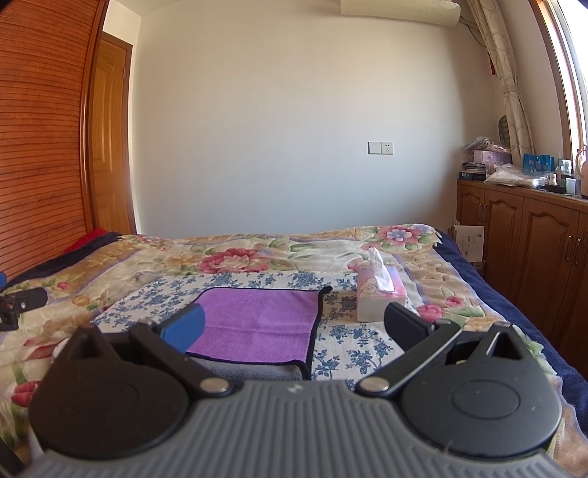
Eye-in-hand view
Q: So is the point at <226, 27> further from the camera than 0.7 meters, would you say? Yes or no?
A: yes
Q: I want to know how far the pink tissue box @ <379, 294> is from the camera. Report lengths in m.
A: 0.45 meters
Q: How far is the point at <457, 196> from me, looking through this camera, in m?
A: 1.67 meters
